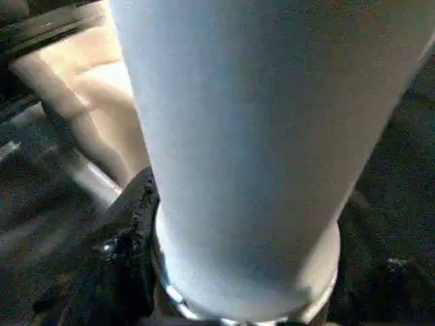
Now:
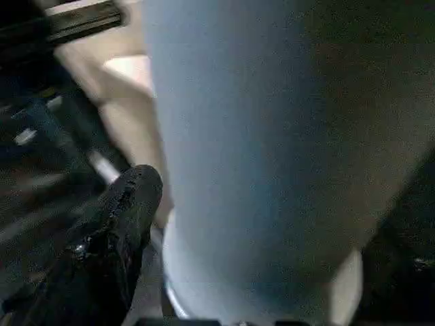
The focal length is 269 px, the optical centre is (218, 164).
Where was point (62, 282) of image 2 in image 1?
on the gripper
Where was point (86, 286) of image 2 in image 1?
on the gripper
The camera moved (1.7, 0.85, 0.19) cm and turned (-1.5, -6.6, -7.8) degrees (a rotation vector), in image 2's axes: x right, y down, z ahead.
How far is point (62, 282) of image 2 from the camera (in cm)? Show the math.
Match in image 1: it moves with the camera, so can't triangulate
Estimated depth ≈ 5.6 cm
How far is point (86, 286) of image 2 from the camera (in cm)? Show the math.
Match in image 1: it moves with the camera, so can't triangulate
Estimated depth ≈ 6.0 cm
